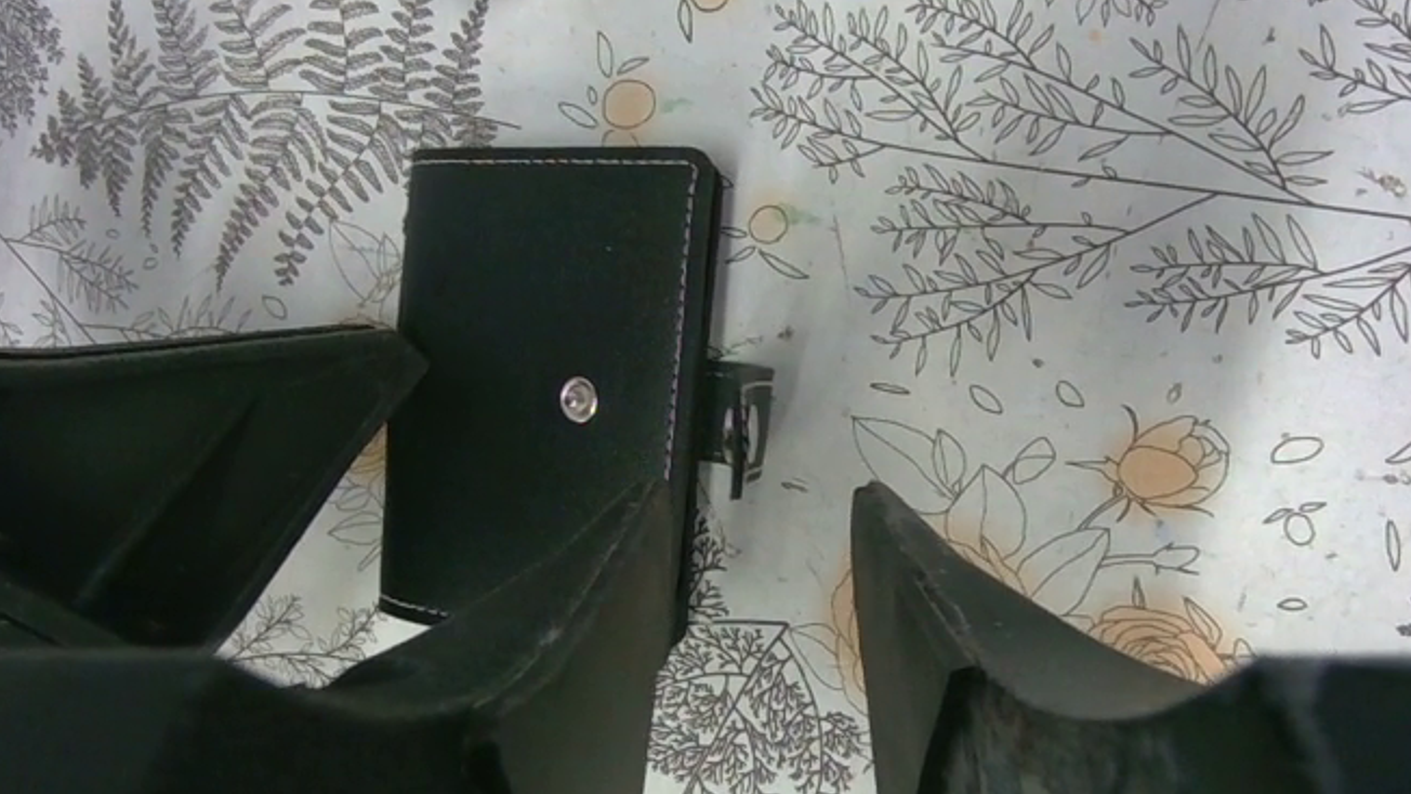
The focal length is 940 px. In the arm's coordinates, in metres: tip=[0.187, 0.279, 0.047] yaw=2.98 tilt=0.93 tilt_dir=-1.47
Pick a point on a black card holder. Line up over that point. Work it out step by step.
Black card holder: pixel (561, 239)
Spot straight below the gripper: (834, 480)
Error right in the picture: about -0.053 m
Error up in the picture: about 0.050 m
Picture right, in the arm's axes = (cos(yaw), sin(yaw)) = (cos(2.98), sin(2.98)) = (-0.987, 0.161)
Picture up, in the arm's axes = (-sin(yaw), cos(yaw)) = (-0.161, -0.987)
Move = error right * picture right + error up * picture up = -0.053 * (-0.987, 0.161) + 0.050 * (-0.161, -0.987) = (0.044, -0.058) m
New position = tip + move = (0.187, 0.279) + (0.044, -0.058) = (0.231, 0.221) m
Length of the move = sqrt(0.044^2 + (-0.058)^2) = 0.073 m
Already lined up (within 0.02 m)? 0.073 >= 0.02, so no
